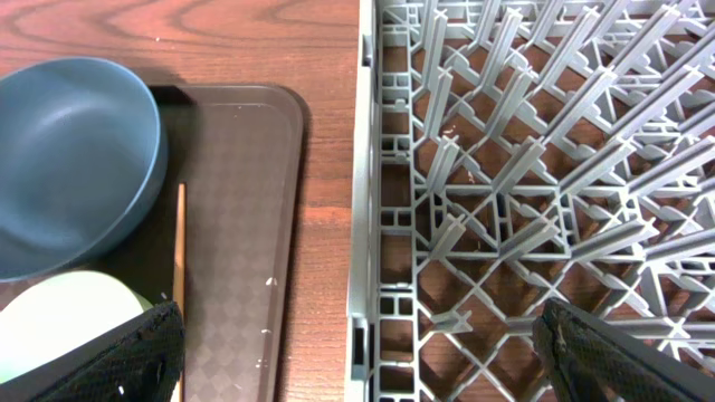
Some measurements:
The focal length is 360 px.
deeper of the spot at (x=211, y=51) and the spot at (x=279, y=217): the spot at (x=211, y=51)
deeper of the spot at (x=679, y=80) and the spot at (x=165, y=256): the spot at (x=165, y=256)
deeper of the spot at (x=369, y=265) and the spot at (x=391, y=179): the spot at (x=391, y=179)
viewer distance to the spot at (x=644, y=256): 26.3 centimetres
